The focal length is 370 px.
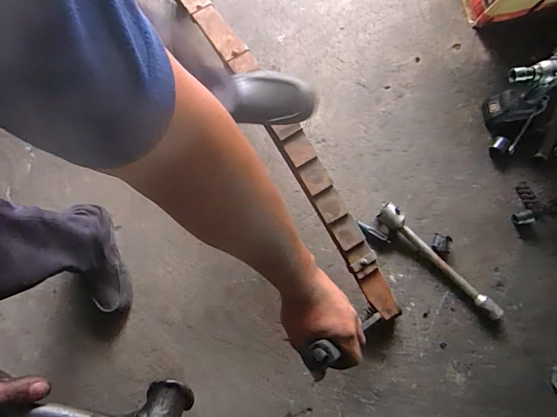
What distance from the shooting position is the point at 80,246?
2.611ft

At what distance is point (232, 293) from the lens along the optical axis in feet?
3.284

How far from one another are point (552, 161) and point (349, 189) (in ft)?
1.902

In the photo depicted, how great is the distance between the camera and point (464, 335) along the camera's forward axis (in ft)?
3.174

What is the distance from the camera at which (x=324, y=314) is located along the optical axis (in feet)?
1.478

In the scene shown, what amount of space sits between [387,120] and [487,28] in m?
0.646

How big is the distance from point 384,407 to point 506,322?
0.385m

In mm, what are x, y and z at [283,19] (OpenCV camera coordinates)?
(17, -600, 1177)

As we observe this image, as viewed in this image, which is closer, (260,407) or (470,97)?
(260,407)

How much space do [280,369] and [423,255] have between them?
480 millimetres

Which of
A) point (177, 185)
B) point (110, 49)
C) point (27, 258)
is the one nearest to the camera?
point (110, 49)

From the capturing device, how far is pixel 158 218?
1037mm

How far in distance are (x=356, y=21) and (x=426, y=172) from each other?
1.721 ft

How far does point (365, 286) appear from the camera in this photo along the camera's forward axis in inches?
35.99

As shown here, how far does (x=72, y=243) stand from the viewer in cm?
76.7

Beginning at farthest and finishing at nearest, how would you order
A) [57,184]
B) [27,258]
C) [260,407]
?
[57,184]
[260,407]
[27,258]

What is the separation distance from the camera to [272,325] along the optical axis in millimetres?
981

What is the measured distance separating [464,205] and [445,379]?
1.527ft

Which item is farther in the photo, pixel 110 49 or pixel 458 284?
pixel 458 284

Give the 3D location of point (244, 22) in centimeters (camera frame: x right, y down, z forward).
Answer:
(-10.7, -59.5, 118.8)

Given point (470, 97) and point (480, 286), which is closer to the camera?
point (480, 286)

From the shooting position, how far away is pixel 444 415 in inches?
36.37

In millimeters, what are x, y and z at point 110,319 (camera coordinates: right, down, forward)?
(-452, 298, 997)
